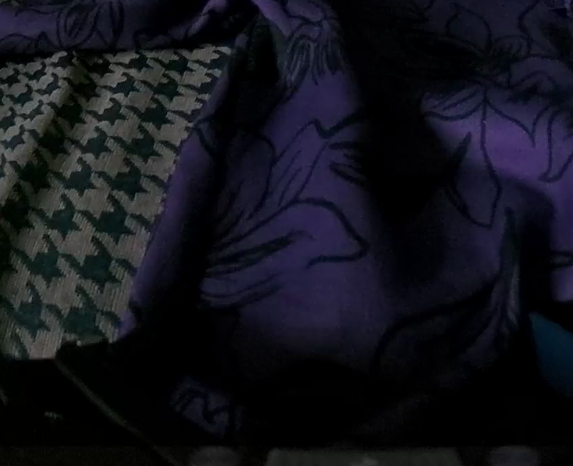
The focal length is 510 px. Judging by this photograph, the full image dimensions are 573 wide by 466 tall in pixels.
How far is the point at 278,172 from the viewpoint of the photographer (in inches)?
7.00

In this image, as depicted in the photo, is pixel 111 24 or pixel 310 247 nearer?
pixel 310 247

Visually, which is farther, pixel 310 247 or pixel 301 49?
pixel 301 49

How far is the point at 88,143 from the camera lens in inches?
8.43

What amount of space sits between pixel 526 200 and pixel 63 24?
0.855 feet

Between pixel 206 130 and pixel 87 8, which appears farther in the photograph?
pixel 87 8

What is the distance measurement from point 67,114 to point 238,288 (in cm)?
13.9

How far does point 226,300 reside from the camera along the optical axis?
15.5 centimetres

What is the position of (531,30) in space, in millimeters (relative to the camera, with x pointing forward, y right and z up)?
(242, 134, 112)

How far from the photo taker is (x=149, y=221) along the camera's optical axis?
7.22 inches

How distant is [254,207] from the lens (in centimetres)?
17.4

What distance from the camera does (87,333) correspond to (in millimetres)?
157

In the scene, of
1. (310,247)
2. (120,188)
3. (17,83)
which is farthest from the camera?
(17,83)

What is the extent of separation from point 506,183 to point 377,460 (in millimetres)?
123

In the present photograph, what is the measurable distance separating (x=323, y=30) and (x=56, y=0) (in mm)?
194

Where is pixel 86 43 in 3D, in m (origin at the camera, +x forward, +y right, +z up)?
(0.261, -0.118, 0.105)

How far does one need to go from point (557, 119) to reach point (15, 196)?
0.218m

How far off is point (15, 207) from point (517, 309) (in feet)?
0.626

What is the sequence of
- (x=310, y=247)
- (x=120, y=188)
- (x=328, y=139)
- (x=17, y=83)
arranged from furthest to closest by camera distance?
(x=17, y=83) → (x=120, y=188) → (x=328, y=139) → (x=310, y=247)

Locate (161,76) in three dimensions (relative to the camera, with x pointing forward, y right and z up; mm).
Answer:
(243, -65, 77)

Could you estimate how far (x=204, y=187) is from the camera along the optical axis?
180mm

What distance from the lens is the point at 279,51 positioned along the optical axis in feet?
0.713

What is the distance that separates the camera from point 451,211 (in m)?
0.159
